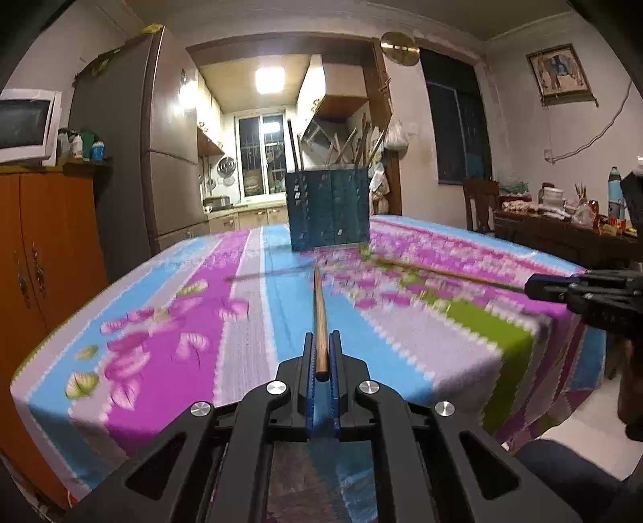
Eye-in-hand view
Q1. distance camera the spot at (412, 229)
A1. 56.9 cm

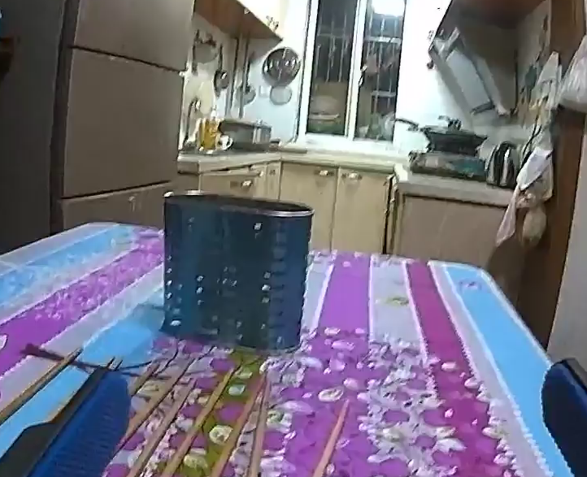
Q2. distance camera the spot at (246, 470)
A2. 30.3 cm

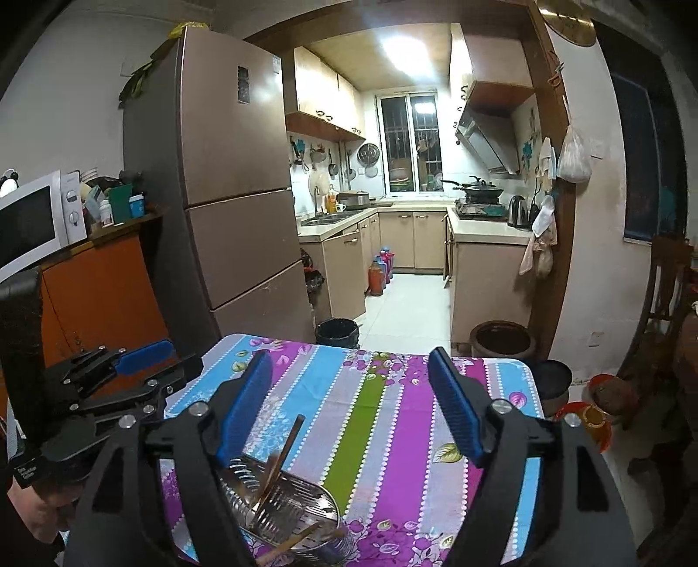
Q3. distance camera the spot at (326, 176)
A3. 282.4 cm

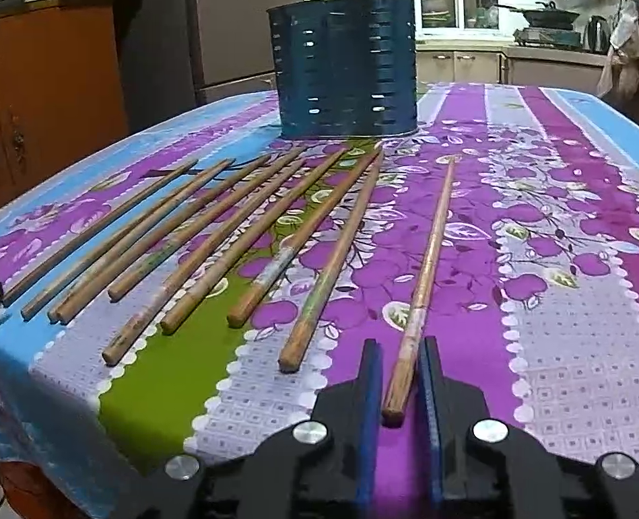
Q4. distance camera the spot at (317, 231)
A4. 22.5 cm

